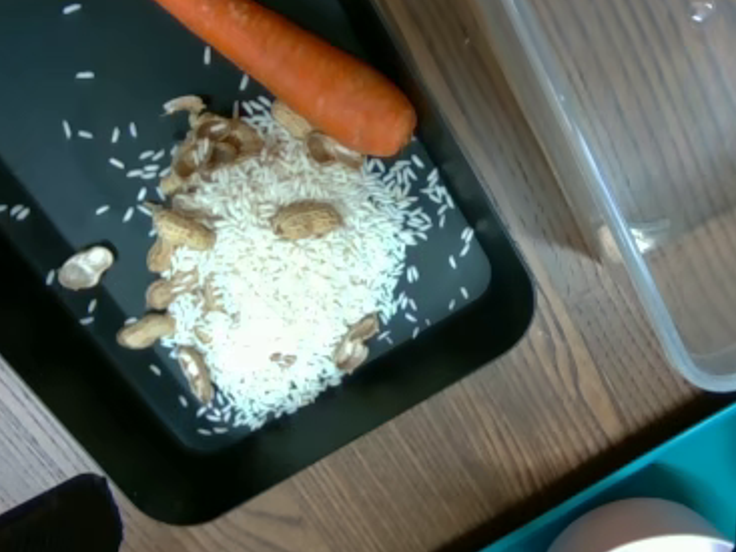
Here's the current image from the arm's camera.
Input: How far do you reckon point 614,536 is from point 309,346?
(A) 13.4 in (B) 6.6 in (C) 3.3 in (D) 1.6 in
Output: B
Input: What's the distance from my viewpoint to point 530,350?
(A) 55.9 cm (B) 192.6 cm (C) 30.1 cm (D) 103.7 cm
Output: C
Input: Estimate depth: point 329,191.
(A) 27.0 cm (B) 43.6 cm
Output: A
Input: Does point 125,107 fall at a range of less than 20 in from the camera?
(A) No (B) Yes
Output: B
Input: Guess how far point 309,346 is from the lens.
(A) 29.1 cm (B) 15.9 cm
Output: A
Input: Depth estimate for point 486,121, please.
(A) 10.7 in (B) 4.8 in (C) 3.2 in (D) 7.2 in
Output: A
